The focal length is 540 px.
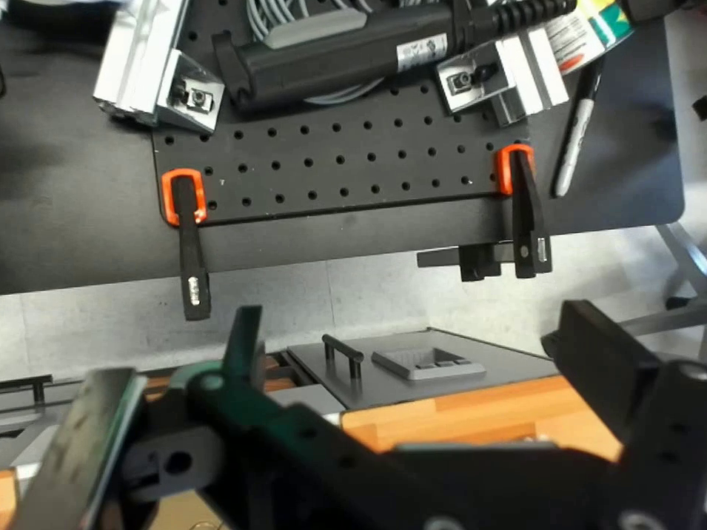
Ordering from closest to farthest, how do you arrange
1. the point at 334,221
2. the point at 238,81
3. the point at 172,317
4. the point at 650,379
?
the point at 650,379 → the point at 238,81 → the point at 334,221 → the point at 172,317

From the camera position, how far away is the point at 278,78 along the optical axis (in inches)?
14.99

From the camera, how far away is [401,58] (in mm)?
391

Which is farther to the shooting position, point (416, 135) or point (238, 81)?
point (416, 135)

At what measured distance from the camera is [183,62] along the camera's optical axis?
377mm

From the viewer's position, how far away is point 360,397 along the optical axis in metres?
0.66

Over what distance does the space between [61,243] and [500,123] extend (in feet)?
1.17

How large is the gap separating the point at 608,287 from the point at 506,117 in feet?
3.43

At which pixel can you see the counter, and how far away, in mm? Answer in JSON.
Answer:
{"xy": [443, 413], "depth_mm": 612}

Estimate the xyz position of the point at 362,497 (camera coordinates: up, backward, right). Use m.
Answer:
(-0.032, -0.074, 0.001)

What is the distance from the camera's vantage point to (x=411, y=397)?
637 millimetres

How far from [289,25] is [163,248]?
18.8cm

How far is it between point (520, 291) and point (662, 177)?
80.8 cm

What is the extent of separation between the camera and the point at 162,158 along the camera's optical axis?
0.40 metres

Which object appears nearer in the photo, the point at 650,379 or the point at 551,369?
the point at 650,379

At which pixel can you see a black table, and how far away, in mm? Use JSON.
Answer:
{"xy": [332, 239], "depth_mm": 439}

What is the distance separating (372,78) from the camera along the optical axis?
40.0 centimetres

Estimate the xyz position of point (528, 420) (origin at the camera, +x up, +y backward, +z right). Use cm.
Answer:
(-18.1, -64.0, 20.2)

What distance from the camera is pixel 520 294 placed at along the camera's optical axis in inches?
50.92
